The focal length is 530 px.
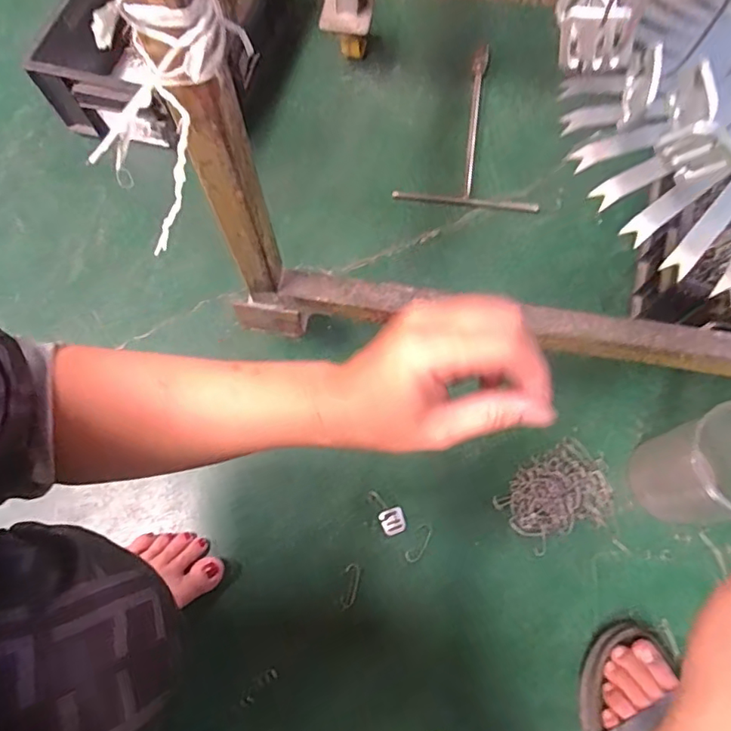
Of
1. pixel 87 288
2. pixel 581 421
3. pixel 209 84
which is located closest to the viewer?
pixel 209 84

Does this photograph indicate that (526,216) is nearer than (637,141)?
No

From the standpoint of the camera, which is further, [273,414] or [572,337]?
[572,337]

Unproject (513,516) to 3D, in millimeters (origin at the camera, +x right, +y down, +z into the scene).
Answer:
(162, 166, 586)

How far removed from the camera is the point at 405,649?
54.7cm

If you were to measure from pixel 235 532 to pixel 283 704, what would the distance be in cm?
17.4

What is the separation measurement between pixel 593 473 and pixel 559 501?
0.053 m

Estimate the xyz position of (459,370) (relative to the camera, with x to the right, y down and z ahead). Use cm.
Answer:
(4.4, 0.2, 24.9)

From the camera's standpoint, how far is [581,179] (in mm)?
766

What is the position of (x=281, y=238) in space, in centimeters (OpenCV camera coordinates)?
(-11.4, -17.3, 72.4)

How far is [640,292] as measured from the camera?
0.671 meters

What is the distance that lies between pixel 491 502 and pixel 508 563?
0.215 feet

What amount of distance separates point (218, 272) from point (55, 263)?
21.7 cm

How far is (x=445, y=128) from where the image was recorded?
0.758m

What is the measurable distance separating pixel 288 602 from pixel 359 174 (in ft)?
1.815

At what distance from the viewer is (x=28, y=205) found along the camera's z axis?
742mm

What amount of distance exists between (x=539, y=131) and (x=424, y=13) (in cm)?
28.6

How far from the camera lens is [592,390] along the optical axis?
636 mm

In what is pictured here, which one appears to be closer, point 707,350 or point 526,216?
point 707,350

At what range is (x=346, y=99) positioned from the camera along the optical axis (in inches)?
32.18

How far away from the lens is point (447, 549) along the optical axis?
22.81 inches

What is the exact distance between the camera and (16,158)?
2.556 feet

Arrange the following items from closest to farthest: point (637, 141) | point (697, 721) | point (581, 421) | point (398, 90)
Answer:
point (697, 721) < point (637, 141) < point (581, 421) < point (398, 90)
